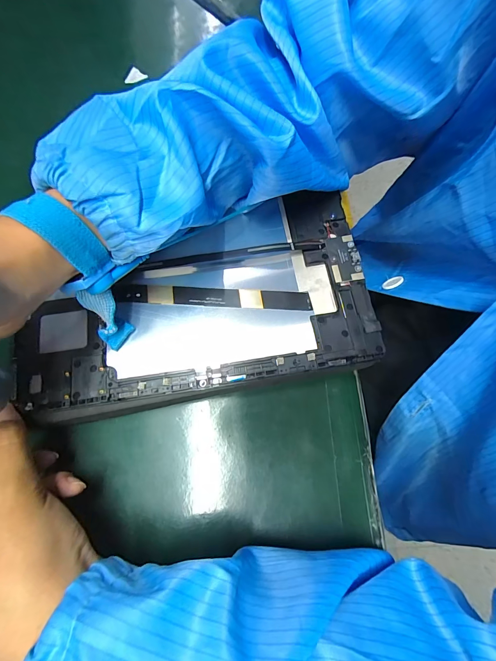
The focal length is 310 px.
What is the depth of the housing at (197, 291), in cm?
21.8
